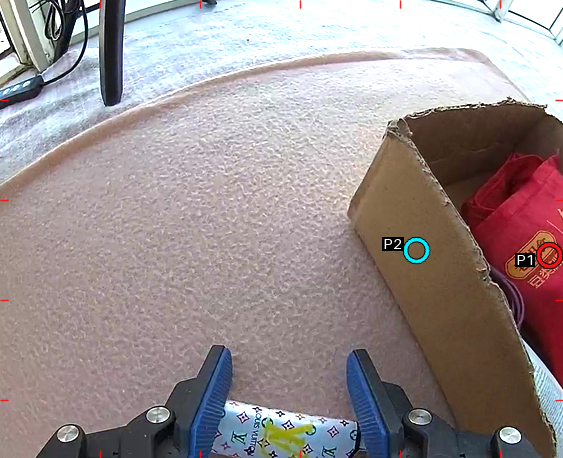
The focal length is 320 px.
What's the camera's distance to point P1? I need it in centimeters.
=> 11.3
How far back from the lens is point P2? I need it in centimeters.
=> 11.0
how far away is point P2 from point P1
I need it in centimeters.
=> 8.1
